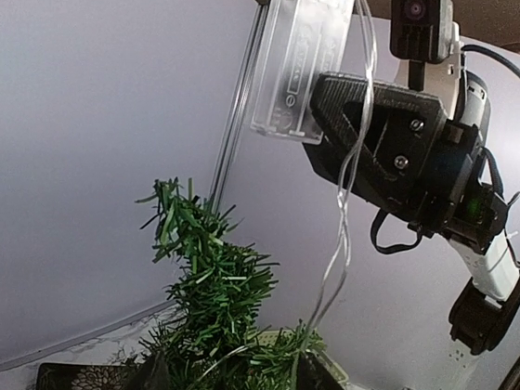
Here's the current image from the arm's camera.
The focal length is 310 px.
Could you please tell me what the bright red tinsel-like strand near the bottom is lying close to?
The tinsel-like strand is actually green, and it is close to some thin clear wires.
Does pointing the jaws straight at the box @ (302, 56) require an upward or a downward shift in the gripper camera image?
In the camera picture, the vertical way to aim at the box @ (302, 56) is up.
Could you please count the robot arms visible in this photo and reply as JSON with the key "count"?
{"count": 1}
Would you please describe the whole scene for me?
A robot arm with a dark gripper reaches in from the right, by a clear plastic case with thin transparent wires hanging down. Below it is a bushy strand of artificial greenery, with parts of other items along the bottom edge. Plain pale walls form the background.
